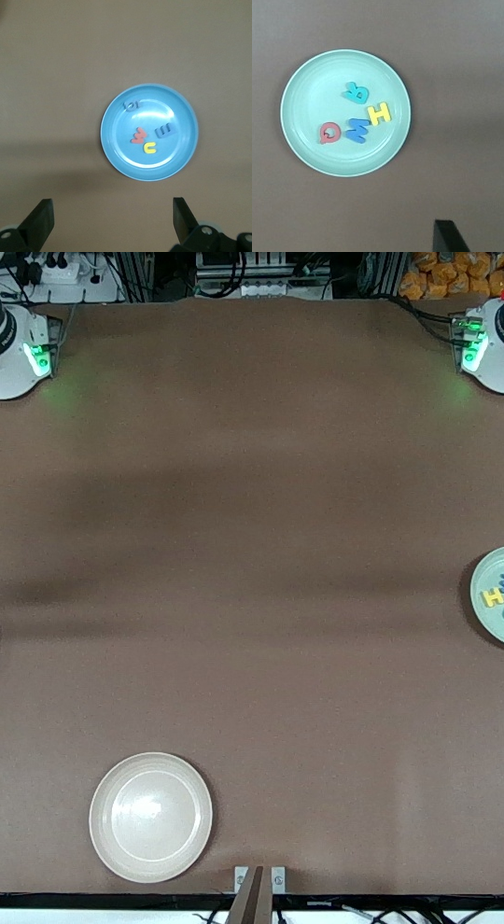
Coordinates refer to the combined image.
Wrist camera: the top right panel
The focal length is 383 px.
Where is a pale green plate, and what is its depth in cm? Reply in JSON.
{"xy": [313, 96], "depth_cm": 60.3}
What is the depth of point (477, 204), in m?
0.633
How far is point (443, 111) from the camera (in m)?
0.609
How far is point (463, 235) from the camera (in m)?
0.641
